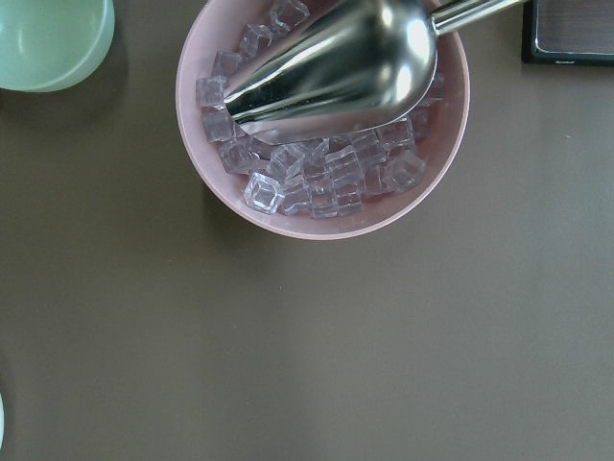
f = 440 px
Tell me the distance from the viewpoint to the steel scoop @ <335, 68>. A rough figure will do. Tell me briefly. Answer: Maybe 296 millimeters.
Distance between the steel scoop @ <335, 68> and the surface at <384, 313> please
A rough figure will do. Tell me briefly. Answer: approx 211 millimeters
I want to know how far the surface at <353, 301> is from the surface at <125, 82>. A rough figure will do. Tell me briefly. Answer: Roughly 281 millimeters in a straight line.
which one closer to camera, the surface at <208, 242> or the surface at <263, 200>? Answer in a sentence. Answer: The surface at <263, 200> is nearer the lens.
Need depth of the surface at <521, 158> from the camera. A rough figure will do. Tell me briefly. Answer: 387 millimeters, roughly.
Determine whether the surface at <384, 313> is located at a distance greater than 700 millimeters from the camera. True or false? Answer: false
